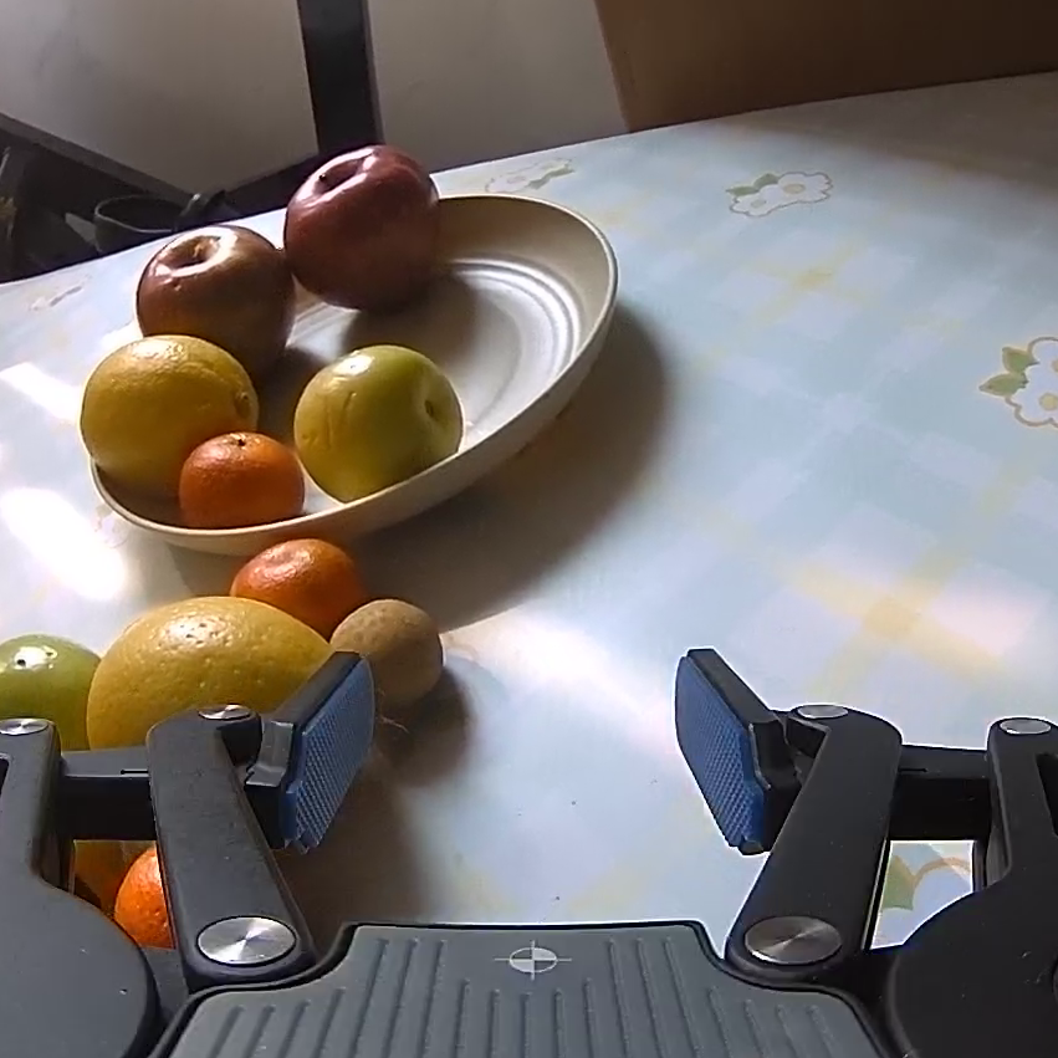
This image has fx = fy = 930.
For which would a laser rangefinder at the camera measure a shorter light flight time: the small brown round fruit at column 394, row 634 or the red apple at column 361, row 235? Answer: the small brown round fruit
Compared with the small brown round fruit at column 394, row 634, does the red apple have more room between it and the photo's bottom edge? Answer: yes
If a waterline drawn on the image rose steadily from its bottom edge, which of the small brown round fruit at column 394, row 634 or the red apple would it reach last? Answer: the red apple
